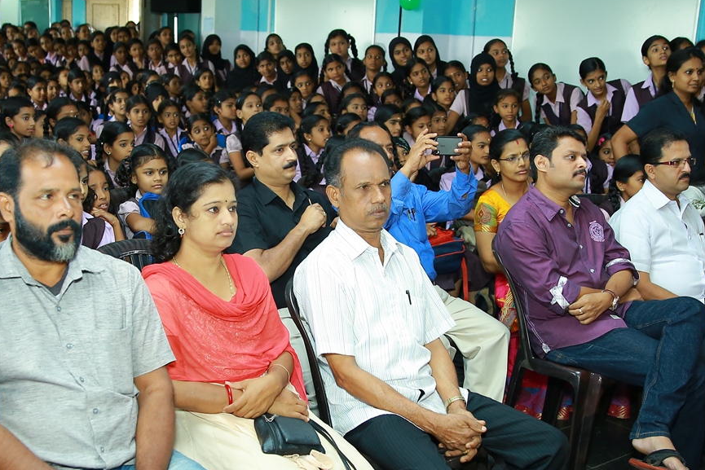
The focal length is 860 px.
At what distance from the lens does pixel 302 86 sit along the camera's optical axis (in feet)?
24.4

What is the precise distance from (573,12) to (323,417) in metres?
6.70

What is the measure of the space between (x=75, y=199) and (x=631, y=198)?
7.93 feet

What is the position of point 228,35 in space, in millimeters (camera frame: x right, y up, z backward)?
(-1663, 2648, -11629)

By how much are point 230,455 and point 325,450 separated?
24cm

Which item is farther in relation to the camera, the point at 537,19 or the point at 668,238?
the point at 537,19

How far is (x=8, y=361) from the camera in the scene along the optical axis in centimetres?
177

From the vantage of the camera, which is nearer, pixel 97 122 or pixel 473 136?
pixel 473 136

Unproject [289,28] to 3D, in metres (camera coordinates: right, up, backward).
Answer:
(-0.83, 2.67, -11.38)

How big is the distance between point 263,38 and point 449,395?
10.1 metres

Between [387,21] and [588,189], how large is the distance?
17.3ft

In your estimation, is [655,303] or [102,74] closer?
[655,303]

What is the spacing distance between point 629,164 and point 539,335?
1044mm

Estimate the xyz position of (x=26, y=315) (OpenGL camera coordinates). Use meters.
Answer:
(-0.70, -0.17, -1.81)

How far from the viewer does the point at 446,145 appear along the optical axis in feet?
12.5

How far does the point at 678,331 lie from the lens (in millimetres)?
2927

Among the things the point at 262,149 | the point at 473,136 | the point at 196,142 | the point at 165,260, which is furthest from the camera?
the point at 196,142

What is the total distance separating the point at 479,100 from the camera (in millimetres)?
7083

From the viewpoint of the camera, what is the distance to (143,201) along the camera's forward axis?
12.3ft

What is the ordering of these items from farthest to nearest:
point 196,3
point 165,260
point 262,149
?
point 196,3 > point 262,149 > point 165,260

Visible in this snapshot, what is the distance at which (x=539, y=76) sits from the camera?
6877 millimetres

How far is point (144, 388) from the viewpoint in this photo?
1957 millimetres

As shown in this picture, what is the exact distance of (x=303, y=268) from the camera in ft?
8.03
